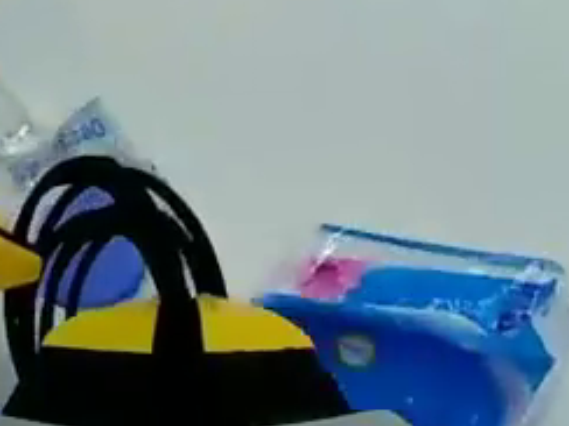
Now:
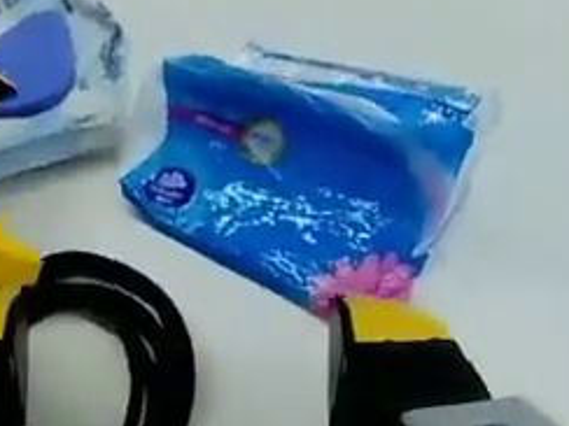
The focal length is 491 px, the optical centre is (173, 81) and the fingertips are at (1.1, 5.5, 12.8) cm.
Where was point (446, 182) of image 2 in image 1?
[525, 388]
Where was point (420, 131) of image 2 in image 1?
[503, 345]
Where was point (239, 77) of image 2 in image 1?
[330, 306]
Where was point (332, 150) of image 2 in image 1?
[420, 356]
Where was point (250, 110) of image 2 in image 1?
[341, 326]
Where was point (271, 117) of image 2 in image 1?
[361, 331]
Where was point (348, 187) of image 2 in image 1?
[436, 388]
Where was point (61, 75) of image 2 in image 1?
[129, 276]
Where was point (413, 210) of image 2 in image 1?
[494, 406]
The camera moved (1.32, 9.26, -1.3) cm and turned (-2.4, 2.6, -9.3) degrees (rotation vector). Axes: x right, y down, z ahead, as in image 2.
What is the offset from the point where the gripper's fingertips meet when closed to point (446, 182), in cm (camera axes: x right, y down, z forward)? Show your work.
Match in image 1: (525, 388)
Lens distortion: too large to triangulate
Depth ≈ 14.0 cm
Right of the camera ≈ 8.9 cm
Down from the camera ≈ 3.3 cm
From the fingertips = (right, down, depth) - fingertips = (8.9, 3.3, 14.0) - (1.1, 5.5, 12.8) = (7.8, -2.2, 1.2) cm
Between the fingers? no
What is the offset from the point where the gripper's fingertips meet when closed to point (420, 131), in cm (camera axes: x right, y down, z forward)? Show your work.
Match in image 1: (503, 345)
Lens distortion: too large to triangulate
Depth ≈ 15.4 cm
Right of the camera ≈ 8.6 cm
Down from the camera ≈ 1.7 cm
From the fingertips = (right, down, depth) - fingertips = (8.6, 1.7, 15.4) - (1.1, 5.5, 12.8) = (7.5, -3.8, 2.6) cm
Between the fingers? no
